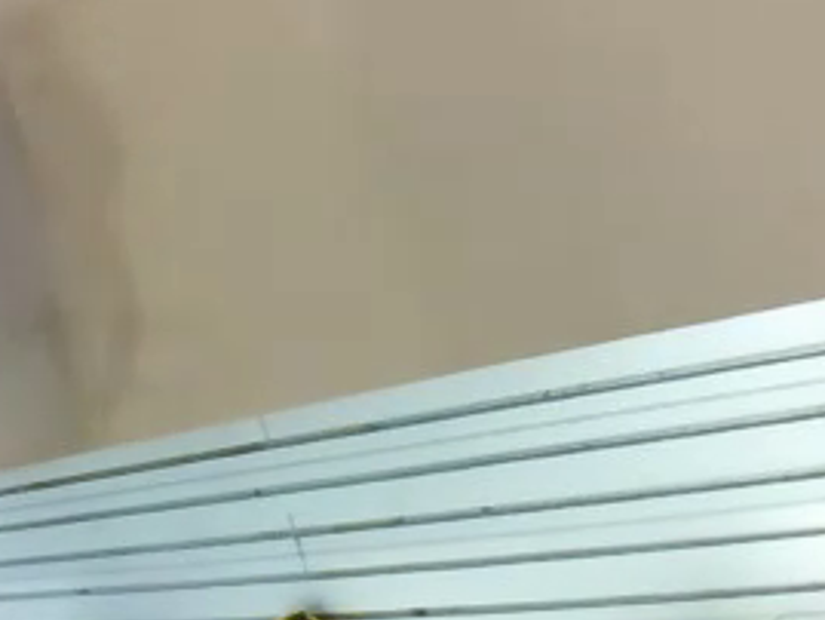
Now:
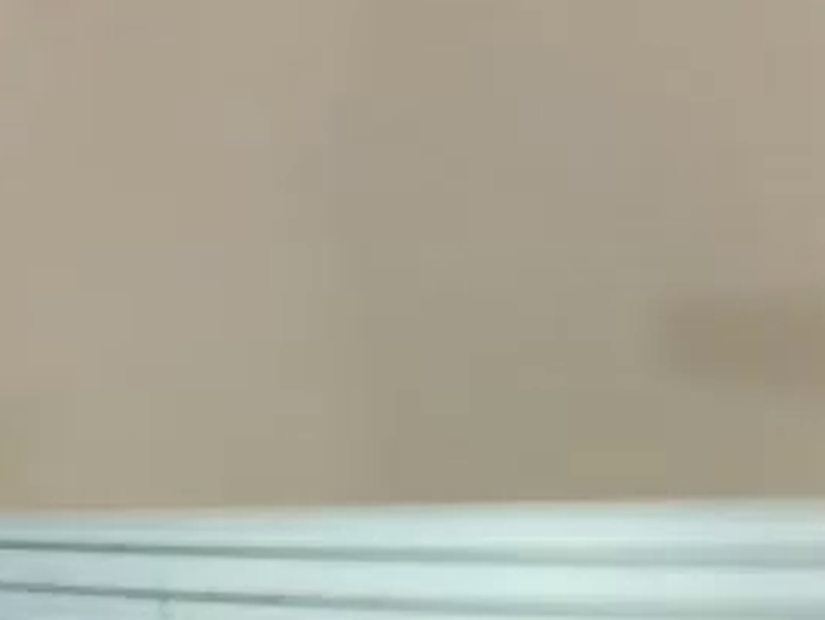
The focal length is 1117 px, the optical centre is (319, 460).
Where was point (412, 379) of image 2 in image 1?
[411, 242]
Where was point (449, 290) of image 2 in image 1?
[425, 150]
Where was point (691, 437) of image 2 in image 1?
[674, 246]
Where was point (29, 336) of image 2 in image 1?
[100, 275]
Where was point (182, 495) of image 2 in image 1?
[243, 397]
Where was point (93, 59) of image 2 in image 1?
[107, 19]
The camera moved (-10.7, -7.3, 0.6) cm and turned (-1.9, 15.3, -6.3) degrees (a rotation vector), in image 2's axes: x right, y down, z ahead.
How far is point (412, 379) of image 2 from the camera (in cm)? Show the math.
In image 1: (411, 242)
Lens distortion: small
Without the rotation = (411, 242) rotated by (1.9, -15.3, 6.3) degrees = (136, 196)
Parallax in x = 136 - 412 = -276 px
Pixels from centre = 136 - 319 = -183 px
Depth = (focal length * move right - pixels from centre * move ahead) / parallax = (1117 * (-10.7) - (-183) * 0.6) / (-276) = (-11951.9 - (-109.8)) / (-276) = -11842.1 / (-276) = 42.9 cm
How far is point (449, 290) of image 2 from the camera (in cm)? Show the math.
In image 1: (425, 150)
Lens distortion: too large to triangulate
Estimated depth: about 41.4 cm
